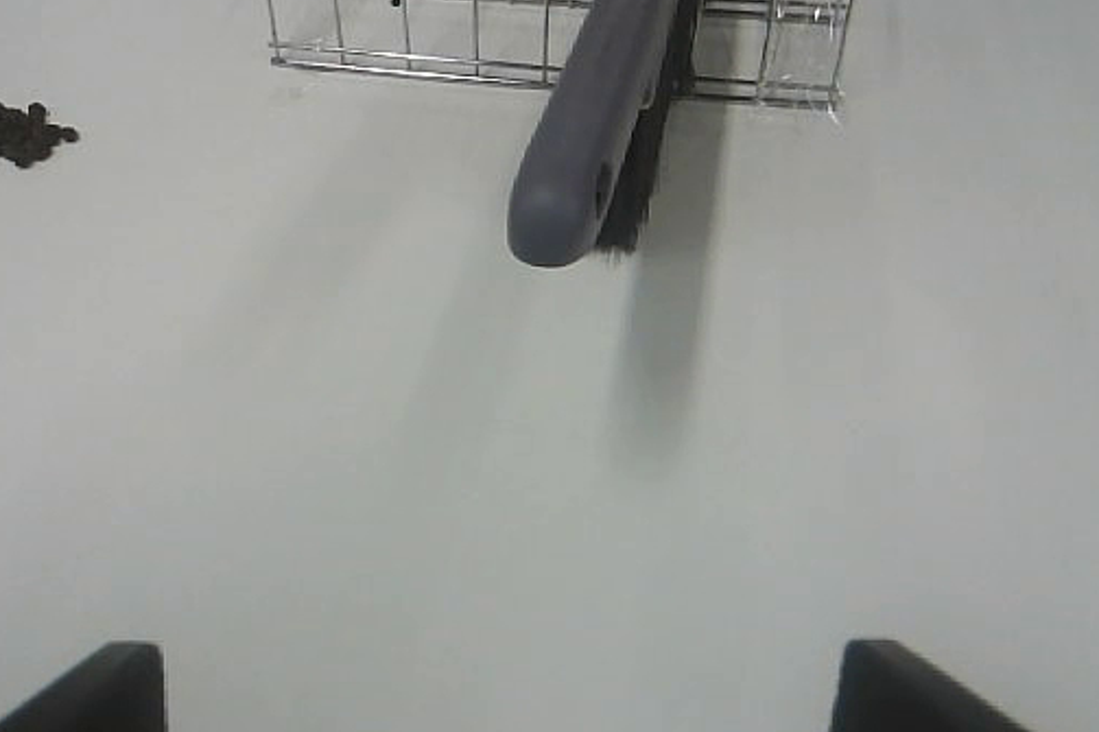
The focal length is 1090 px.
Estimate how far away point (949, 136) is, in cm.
53.1
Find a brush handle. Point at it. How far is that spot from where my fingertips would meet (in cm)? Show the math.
Where the fingertips would meet: pixel (498, 718), depth: about 12.0 cm
Brush handle: pixel (571, 167), depth: about 32.4 cm
Forward = object depth - fingertip depth = 32.4 - 12.0 = 20.4 cm
Right of the fingertips: about 2.2 cm
Down from the fingertips: about -11.0 cm
Total distance = sqrt(forward^2 + right^2 + down^2) = sqrt(20.4^2 + 2.2^2 + (-11.0)^2) = 23.3 cm
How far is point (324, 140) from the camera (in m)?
0.542
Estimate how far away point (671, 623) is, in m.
0.373
